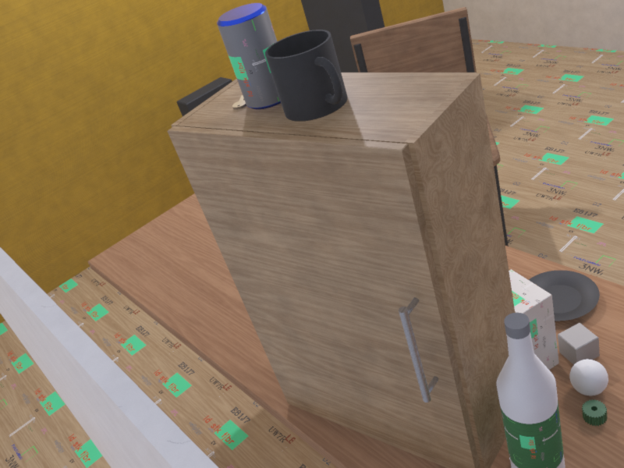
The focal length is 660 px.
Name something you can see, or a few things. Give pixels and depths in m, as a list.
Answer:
- cube (578, 344): 1.094 m
- plate (569, 292): 1.253 m
- bottle (529, 402): 0.854 m
- ball (589, 377): 1.030 m

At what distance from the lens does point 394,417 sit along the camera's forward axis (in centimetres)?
102.6

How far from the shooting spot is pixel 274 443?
2080 mm

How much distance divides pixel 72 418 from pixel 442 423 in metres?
1.870

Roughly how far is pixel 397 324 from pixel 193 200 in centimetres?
124.2

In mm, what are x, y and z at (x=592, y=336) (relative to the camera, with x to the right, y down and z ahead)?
(465, 170, 1099)

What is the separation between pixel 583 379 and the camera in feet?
3.391

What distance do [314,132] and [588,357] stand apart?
653 millimetres

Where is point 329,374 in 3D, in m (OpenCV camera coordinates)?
(0.028, 0.226, 1.065)

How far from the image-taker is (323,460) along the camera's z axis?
197.6 cm

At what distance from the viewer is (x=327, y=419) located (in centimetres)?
116.7

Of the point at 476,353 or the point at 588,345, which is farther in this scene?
the point at 588,345

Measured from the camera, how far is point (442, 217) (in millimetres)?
763

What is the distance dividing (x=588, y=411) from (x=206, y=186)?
26.45 inches

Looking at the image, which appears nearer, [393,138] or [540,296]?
[393,138]

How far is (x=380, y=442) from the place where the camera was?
1.100 metres

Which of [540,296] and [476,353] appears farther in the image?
[540,296]

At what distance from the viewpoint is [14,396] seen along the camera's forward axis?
2.635 m
